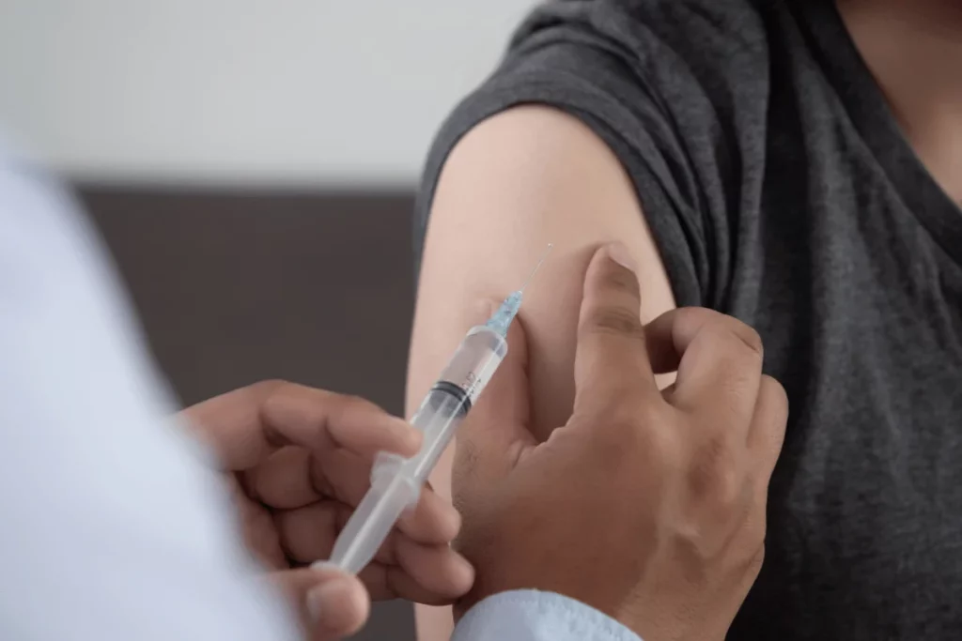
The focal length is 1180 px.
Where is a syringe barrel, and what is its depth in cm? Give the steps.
Position in the image: (450, 401)
Endpoints: (404, 476), (494, 331)
Span in pixels = √((494 - 404)² + (476 - 331)²) = 171 px
Actual span ≈ 5.7 cm
Depth = focal length × actual span / span in pixels = 1180 × 5.7 / 171 = 39.3 cm
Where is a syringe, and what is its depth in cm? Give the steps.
Position in the image: (435, 432)
Endpoints: (343, 567), (550, 247)
Span in pixels = √((550 - 343)² + (567 - 247)²) = 381 px
Actual span ≈ 12.5 cm
Depth = focal length × actual span / span in pixels = 1180 × 12.5 / 381 = 38.7 cm
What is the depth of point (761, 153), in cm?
49.0
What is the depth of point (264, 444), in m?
0.40
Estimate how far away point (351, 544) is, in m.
0.37
